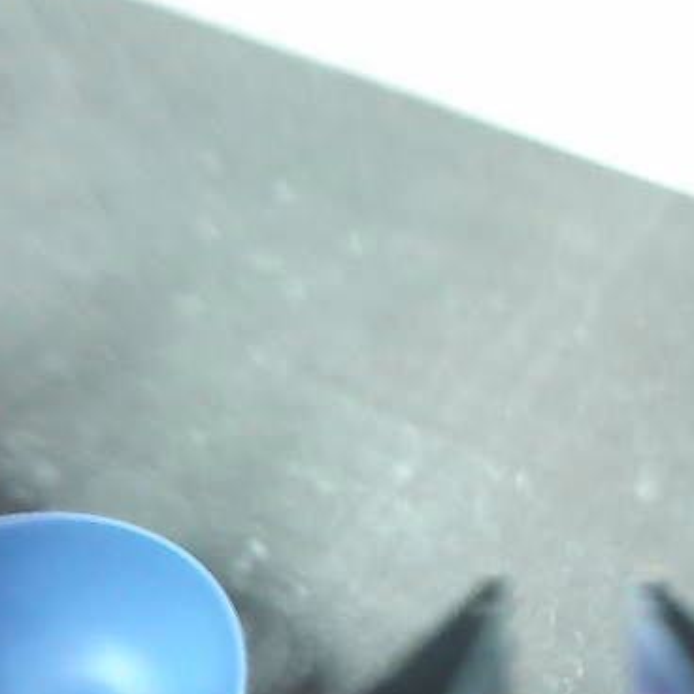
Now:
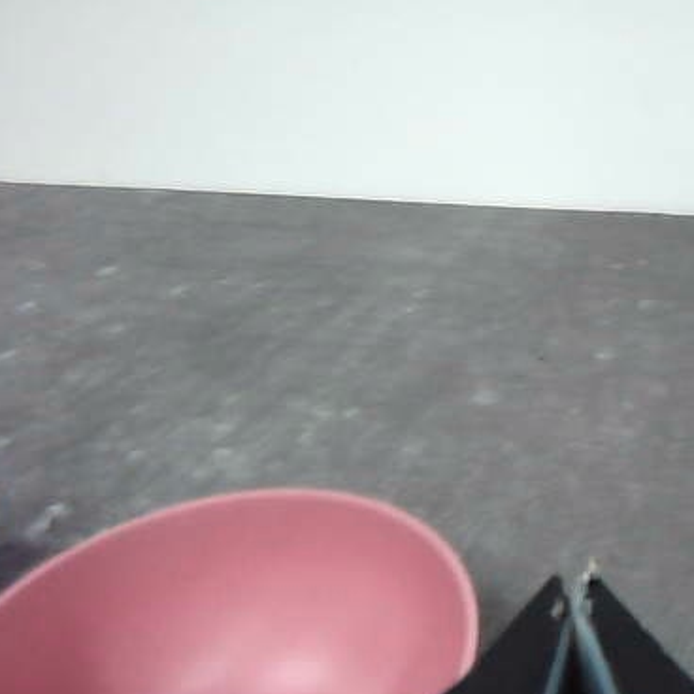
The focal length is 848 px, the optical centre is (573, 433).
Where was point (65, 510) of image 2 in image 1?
[264, 552]
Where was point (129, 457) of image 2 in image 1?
[318, 488]
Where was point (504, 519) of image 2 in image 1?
hidden
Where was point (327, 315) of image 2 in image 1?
[500, 324]
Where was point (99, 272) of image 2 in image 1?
[275, 194]
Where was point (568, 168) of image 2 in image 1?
out of view
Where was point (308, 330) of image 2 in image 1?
[482, 343]
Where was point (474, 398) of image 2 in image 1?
[637, 489]
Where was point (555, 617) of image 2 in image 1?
on the gripper
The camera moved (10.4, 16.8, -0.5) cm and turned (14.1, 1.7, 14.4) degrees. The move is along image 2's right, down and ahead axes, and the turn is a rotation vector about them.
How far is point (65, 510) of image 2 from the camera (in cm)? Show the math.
Match in image 1: (264, 552)
Lens distortion: small
With the camera's turn undone = (264, 552) rotated by (-14.1, -1.7, -14.4) degrees = (280, 864)
Shift in y = 864 - 510 = 354 px
Pixels from centre = 864 - 433 = 431 px
Depth = (focal length × move down - pixels from centre × move ahead) / shift = (848 × 16.8 - 431 × (-0.5)) / 354 = (14246.4 - (-215.5)) / 354 = 14461.9 / 354 = 40.9 cm
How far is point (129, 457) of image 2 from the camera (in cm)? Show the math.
Match in image 1: (318, 488)
Lens distortion: small
With the camera's turn undone = (318, 488) rotated by (-14.1, -1.7, -14.4) degrees = (325, 776)
Shift in y = 776 - 457 = 319 px
Pixels from centre = 776 - 433 = 343 px
Depth = (focal length × move down - pixels from centre × move ahead) / shift = (848 × 16.8 - 343 × (-0.5)) / 319 = (14246.4 - (-171.5)) / 319 = 14417.9 / 319 = 45.2 cm
